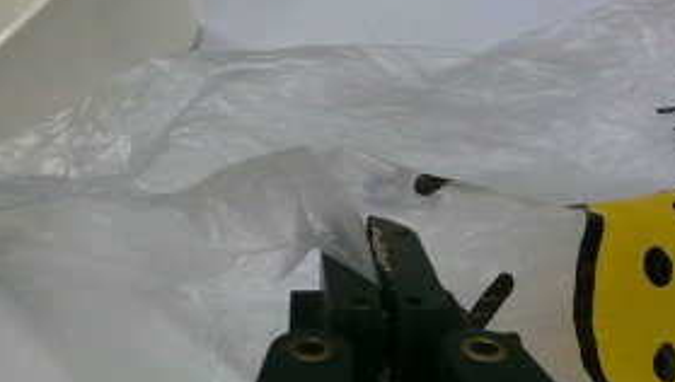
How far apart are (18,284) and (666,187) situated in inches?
12.47

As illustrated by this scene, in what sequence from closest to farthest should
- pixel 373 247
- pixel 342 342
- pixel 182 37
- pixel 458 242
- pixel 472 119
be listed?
pixel 342 342
pixel 373 247
pixel 458 242
pixel 472 119
pixel 182 37

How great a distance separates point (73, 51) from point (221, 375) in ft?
0.60

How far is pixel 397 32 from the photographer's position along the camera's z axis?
31.8 cm

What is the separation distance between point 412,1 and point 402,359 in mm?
293

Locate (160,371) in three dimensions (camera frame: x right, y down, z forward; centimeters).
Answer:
(-8.1, 8.2, 23.2)

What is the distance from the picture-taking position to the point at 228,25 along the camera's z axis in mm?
356

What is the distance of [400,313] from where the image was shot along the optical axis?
0.08 m

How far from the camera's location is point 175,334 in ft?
0.79

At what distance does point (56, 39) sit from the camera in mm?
259

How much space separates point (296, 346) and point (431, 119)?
0.698ft

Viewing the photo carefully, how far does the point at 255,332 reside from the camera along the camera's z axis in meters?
0.23

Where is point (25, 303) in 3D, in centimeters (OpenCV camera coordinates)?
(-16.6, 6.0, 26.7)

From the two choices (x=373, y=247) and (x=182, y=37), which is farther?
(x=182, y=37)

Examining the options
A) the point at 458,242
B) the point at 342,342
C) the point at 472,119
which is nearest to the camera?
the point at 342,342

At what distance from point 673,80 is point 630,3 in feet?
0.18

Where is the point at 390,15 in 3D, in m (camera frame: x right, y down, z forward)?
(0.032, -0.107, 0.328)

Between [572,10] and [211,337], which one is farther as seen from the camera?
[572,10]

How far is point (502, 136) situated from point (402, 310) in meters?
0.19

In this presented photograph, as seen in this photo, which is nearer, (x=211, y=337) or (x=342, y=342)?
(x=342, y=342)

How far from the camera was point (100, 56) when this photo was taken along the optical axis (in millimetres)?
285

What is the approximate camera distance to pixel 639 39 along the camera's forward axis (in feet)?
0.89

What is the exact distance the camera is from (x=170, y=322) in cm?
24.5
